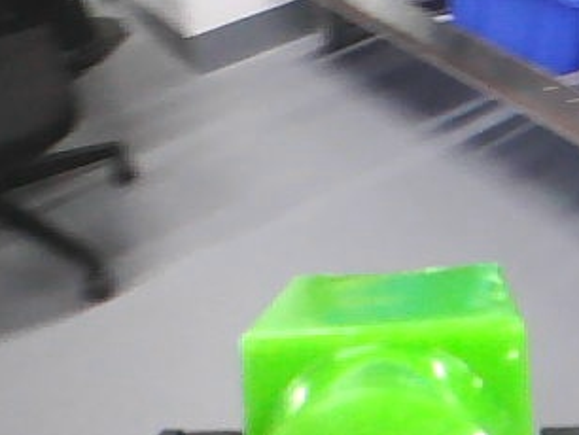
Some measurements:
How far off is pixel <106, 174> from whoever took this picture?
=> ~84.1 inches
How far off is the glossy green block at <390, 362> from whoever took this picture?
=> ~4.0 inches
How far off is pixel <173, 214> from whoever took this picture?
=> ~78.7 inches
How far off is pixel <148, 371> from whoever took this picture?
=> ~65.1 inches
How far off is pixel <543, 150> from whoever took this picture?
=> ~80.0 inches
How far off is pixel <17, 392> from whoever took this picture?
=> ~65.1 inches
